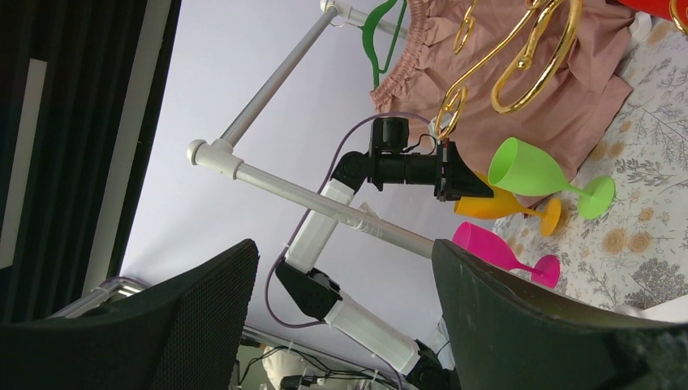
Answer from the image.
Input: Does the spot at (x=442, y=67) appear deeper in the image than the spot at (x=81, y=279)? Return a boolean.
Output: false
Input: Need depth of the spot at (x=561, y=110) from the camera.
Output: The spot at (x=561, y=110) lies at roughly 0.69 meters from the camera.
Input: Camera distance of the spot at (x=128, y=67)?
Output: The spot at (x=128, y=67) sits 2.28 meters from the camera.
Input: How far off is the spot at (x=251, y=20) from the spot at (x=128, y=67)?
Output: As the crow flies, the spot at (x=128, y=67) to the spot at (x=251, y=20) is 1.90 meters.
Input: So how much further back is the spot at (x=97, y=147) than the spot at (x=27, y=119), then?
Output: The spot at (x=97, y=147) is farther from the camera than the spot at (x=27, y=119) by 0.51 meters.
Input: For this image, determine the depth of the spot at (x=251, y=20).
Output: Along the camera's viewing axis, the spot at (x=251, y=20) is 0.86 meters out.
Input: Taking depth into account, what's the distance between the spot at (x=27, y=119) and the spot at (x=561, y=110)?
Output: As the crow flies, the spot at (x=27, y=119) to the spot at (x=561, y=110) is 2.30 meters.
